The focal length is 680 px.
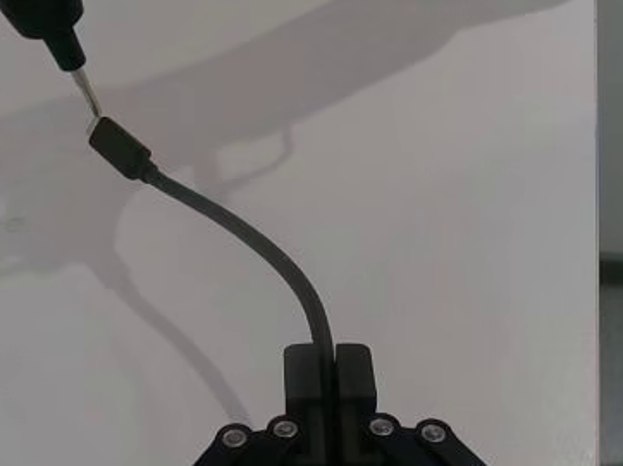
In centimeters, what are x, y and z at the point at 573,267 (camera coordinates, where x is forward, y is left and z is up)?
(26.5, -10.3, -1.4)

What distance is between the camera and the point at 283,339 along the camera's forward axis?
0.255 meters

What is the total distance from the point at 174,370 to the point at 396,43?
21.1 centimetres

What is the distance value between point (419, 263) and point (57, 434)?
0.151 meters

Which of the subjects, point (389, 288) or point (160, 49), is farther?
point (160, 49)

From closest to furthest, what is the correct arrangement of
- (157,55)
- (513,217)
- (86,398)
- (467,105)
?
1. (86,398)
2. (513,217)
3. (467,105)
4. (157,55)

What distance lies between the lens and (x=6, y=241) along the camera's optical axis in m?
0.305

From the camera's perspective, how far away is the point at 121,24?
40.8 cm

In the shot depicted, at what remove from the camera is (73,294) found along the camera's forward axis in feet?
0.917

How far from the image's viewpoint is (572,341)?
245mm

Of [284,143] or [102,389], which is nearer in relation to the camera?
[102,389]

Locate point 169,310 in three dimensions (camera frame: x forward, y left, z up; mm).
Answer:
(268, 57, -31)

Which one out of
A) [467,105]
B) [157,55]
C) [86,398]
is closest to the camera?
[86,398]

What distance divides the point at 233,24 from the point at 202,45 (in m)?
0.023

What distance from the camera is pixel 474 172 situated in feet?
0.988

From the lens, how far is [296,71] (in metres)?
0.357

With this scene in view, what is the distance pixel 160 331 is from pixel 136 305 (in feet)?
0.058

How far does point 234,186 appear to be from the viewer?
1.011ft

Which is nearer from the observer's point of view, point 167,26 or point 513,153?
point 513,153

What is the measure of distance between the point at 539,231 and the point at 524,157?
4.2 cm

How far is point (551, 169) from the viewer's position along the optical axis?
11.78 inches

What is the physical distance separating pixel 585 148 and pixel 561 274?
7.3 cm

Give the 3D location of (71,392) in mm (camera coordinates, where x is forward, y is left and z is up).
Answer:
(249, 90, -60)
